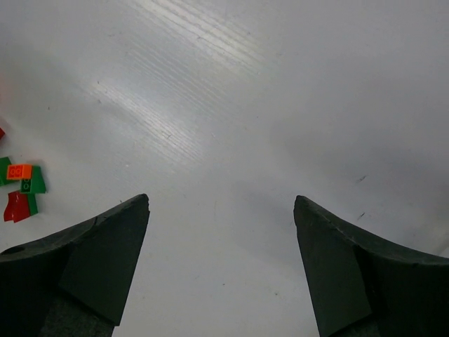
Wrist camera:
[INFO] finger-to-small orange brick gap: 27.5 cm
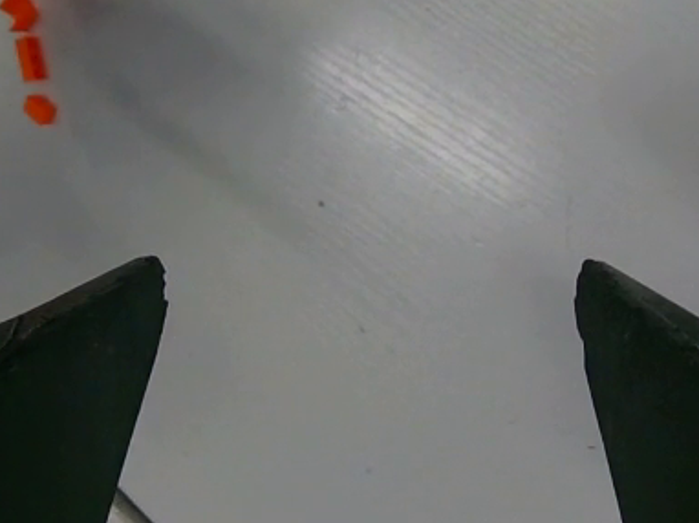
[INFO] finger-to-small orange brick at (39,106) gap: 30.9 cm
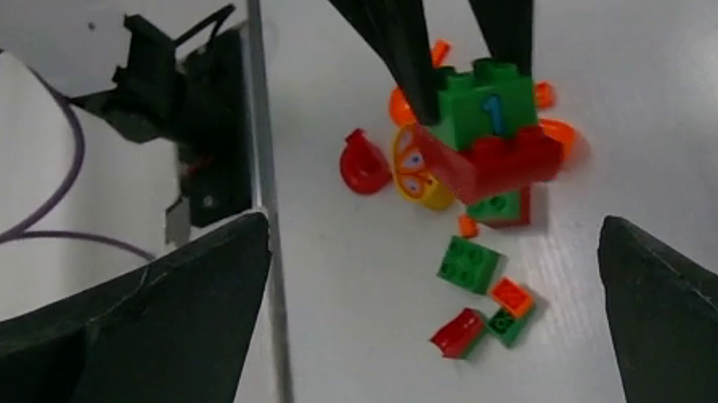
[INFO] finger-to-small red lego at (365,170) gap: 36.6 cm
